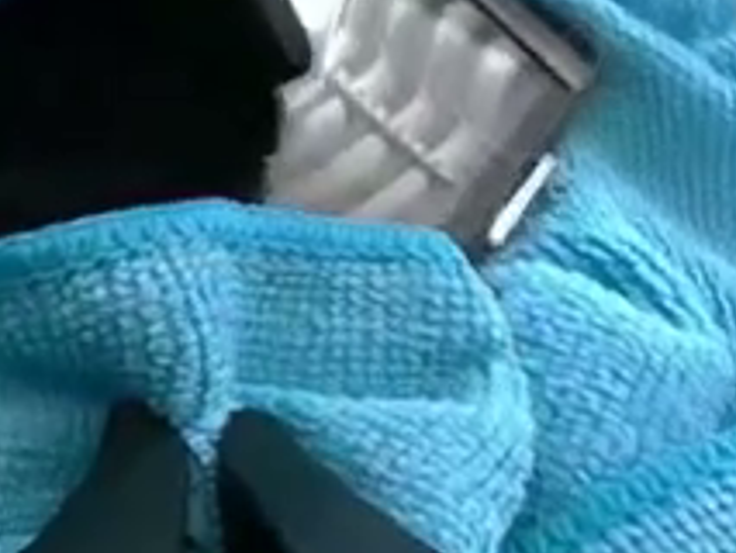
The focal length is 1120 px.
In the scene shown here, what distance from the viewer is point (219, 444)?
0.097 m

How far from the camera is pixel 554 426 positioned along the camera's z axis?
0.417 ft

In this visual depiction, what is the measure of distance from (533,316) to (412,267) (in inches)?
0.82

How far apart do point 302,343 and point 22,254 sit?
0.029 m

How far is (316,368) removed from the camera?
112 mm

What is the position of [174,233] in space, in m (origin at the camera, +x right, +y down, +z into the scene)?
(-0.019, -0.004, 0.105)

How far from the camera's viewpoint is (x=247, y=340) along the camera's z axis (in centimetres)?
11.0

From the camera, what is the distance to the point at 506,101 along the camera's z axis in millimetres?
142

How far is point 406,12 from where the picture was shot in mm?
142

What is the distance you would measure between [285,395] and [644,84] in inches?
2.72

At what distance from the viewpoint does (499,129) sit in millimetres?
141

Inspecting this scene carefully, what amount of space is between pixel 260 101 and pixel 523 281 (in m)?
0.036

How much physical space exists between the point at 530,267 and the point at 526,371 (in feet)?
0.042

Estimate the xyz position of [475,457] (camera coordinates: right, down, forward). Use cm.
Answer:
(1.0, 1.7, 11.1)

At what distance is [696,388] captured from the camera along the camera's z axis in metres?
0.134

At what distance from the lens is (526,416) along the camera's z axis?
0.396 feet

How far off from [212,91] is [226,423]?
47 millimetres

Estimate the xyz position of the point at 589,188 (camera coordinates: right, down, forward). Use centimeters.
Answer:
(2.6, -1.1, 14.5)
